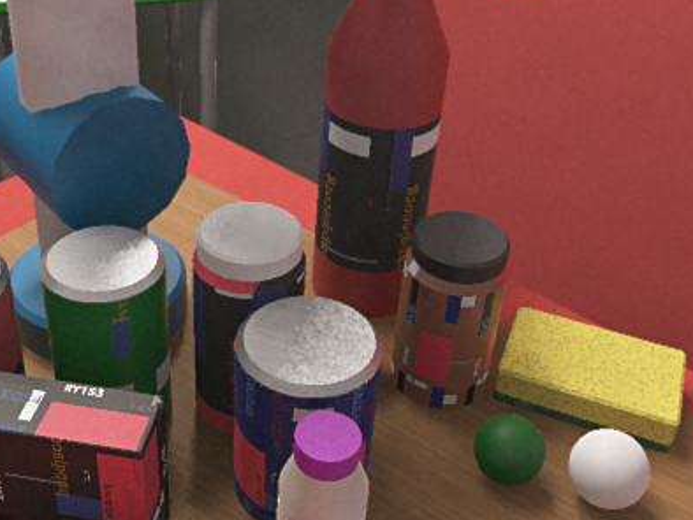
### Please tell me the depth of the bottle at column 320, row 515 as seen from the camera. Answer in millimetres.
Somewhere near 420 millimetres.

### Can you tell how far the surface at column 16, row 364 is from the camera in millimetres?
512 millimetres or so.

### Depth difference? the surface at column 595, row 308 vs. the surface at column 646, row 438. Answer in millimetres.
Depth difference is 497 millimetres.

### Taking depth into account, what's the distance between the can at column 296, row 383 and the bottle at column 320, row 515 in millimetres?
Roughly 60 millimetres in a straight line.

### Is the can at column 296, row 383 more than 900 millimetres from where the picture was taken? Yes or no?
No.

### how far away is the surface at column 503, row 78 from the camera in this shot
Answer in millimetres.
Roughly 1005 millimetres.

